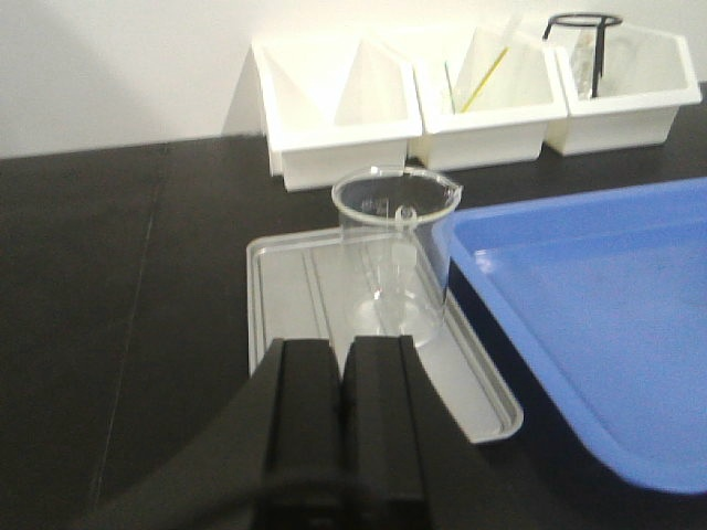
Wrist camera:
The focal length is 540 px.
### Tell me the distance from the viewpoint to the spot at pixel (242, 209). [inches]
Estimated at 21 inches.

### Find the distance between the spot at pixel (460, 385) and the camera. [inches]
Roughly 12 inches.

### For this photo, is the spot at pixel (700, 451) or the spot at pixel (687, 472) closer to the camera?
The spot at pixel (687, 472) is nearer the lens.

### How far is the spot at pixel (433, 504) from where the picture was taken (inches)?
Maybe 3 inches.

### In this picture, how far from the camera is the spot at pixel (111, 431) (inches)?
Looks like 12 inches.

### Tell me the distance between the camera and the spot at pixel (239, 35). [inches]
It's about 27 inches away.

### Roughly how far is the spot at pixel (111, 431) from the spot at pixel (433, 504) in the actual scene (inches)?
About 11 inches apart.

